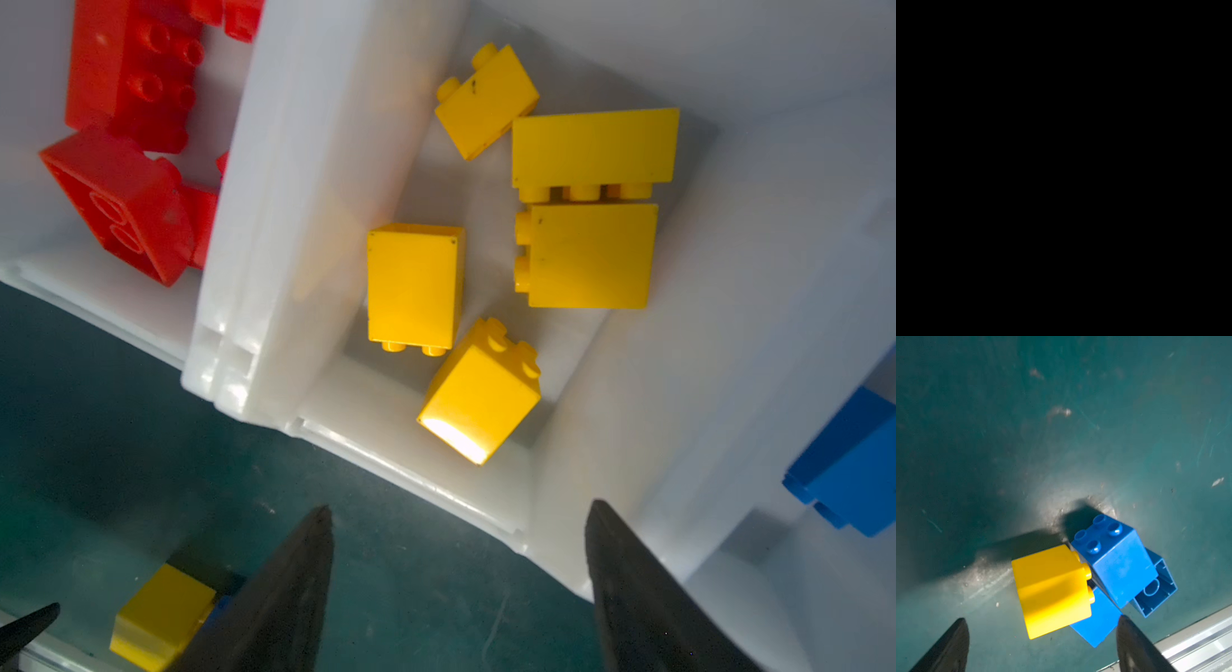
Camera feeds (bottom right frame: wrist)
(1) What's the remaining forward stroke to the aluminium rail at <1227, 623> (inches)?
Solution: 2.9 inches.
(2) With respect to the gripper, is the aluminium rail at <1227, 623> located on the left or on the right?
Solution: Right.
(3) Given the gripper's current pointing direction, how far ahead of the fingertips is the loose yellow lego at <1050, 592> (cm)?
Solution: 1.7 centimeters.
